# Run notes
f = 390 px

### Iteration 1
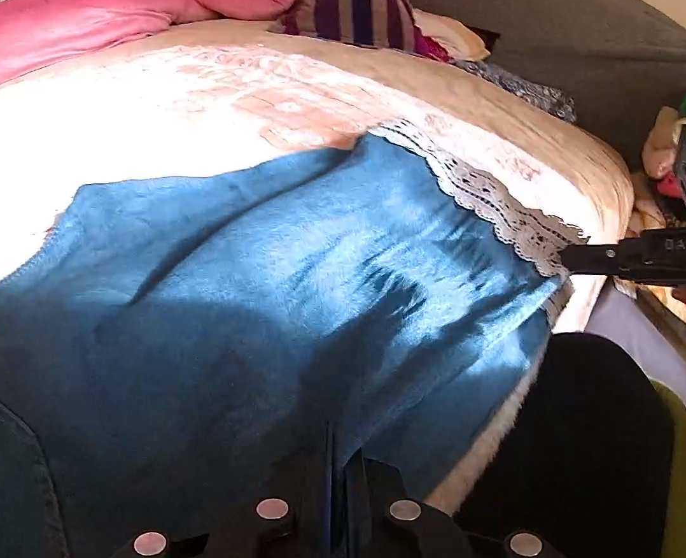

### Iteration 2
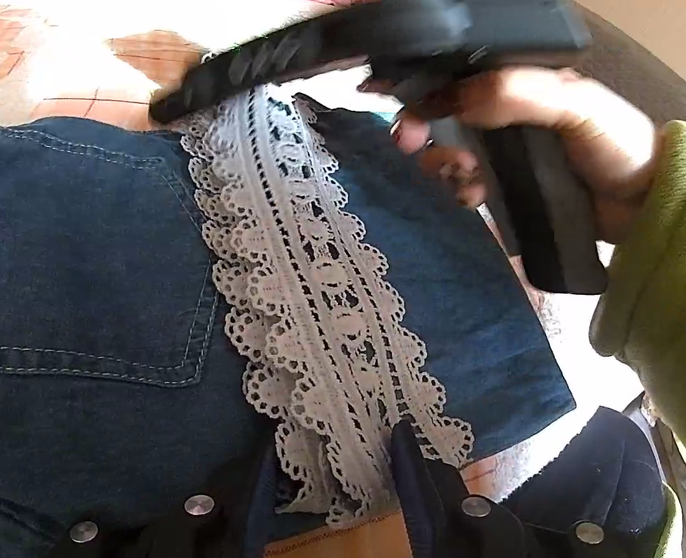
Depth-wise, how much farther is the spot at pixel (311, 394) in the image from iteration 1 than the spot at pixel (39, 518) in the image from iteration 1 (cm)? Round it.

approximately 6 centimeters

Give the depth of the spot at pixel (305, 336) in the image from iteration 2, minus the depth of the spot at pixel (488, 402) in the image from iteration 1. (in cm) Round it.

-4 centimeters

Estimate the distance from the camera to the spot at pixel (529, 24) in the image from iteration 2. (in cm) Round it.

approximately 10 centimeters

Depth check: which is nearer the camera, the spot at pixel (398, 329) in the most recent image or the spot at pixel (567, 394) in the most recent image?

the spot at pixel (398, 329) in the most recent image

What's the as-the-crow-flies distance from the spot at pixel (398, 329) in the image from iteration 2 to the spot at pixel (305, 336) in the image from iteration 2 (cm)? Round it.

approximately 4 centimeters

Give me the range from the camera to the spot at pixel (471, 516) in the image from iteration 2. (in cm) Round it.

approximately 7 centimeters

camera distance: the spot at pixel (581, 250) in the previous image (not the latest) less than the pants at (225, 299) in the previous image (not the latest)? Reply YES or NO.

NO

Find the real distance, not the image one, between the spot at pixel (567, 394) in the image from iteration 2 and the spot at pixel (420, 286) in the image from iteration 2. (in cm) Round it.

approximately 12 centimeters

